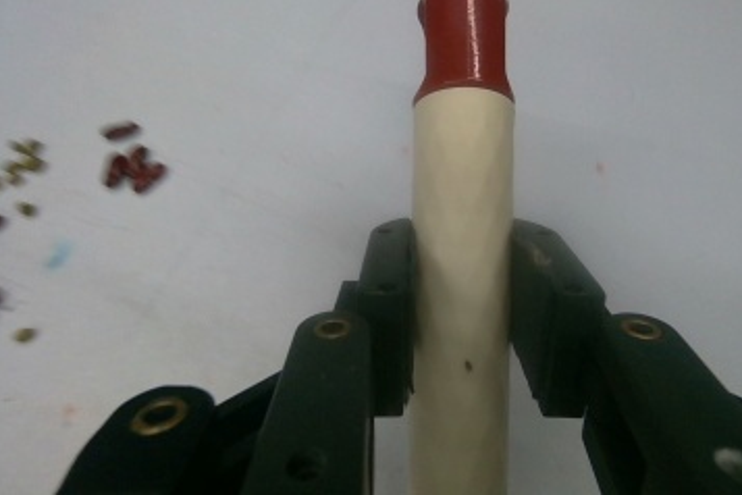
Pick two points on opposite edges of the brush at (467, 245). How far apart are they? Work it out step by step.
Actual span ≈ 2.0 cm
Edge pixels: (418, 244), (508, 246)
Span in pixels = sqrt((508 - 418)^2 + (246 - 244)^2) = 90 px
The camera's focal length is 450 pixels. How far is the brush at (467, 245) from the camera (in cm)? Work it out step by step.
Distance = focal length * actual span / span in pixels = 450 * 2.0 / 90 = 10.0 cm
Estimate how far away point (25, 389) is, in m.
0.146
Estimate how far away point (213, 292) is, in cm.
15.9
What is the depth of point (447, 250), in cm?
9.7
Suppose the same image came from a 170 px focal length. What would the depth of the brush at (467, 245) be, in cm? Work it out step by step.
Distance = focal length * actual span / span in pixels = 170 * 2.0 / 90 = 3.8 cm
